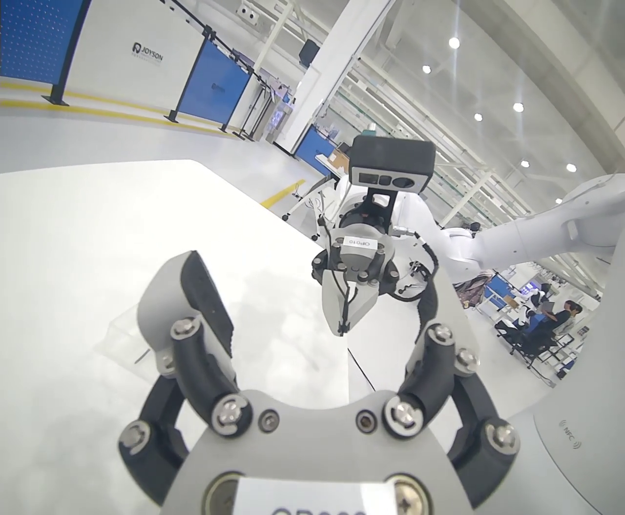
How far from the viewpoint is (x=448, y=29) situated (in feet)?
9.94

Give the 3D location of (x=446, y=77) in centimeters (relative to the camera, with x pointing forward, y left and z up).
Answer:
(373.2, -218.6, 304.3)

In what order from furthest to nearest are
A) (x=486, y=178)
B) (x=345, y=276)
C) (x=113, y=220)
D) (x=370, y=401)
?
(x=486, y=178), (x=113, y=220), (x=345, y=276), (x=370, y=401)

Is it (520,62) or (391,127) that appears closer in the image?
(520,62)

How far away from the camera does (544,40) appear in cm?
221.6

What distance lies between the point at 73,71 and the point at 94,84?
0.21m

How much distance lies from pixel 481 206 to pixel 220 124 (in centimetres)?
525.7

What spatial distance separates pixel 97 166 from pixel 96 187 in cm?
7.7

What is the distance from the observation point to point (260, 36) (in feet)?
13.25

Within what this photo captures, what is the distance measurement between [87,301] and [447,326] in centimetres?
33.6

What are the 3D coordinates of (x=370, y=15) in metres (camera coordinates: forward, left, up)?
(2.969, -0.738, 3.311)

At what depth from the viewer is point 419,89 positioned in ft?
13.84

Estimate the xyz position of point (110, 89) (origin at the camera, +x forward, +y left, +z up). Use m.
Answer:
(1.887, 1.814, 1.482)

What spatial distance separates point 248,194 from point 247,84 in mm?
2456

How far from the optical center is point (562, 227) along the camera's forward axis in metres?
0.35

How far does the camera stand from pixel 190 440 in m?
0.20

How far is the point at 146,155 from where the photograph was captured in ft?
5.95

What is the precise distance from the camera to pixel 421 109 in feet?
14.44

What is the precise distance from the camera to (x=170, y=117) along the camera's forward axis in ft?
8.86

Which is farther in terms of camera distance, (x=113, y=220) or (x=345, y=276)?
(x=113, y=220)

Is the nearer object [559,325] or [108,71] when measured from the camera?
[108,71]

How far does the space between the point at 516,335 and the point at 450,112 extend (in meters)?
4.12

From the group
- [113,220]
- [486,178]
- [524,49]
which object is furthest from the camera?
[486,178]
